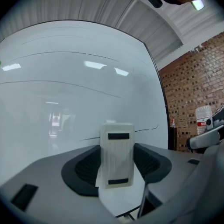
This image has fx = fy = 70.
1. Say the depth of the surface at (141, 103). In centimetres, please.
~18 cm
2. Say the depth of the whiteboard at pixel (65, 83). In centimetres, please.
~12 cm
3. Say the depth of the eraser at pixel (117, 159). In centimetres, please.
~8 cm
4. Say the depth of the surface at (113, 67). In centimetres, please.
~17 cm
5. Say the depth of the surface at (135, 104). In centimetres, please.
~17 cm
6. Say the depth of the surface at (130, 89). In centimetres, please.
~17 cm
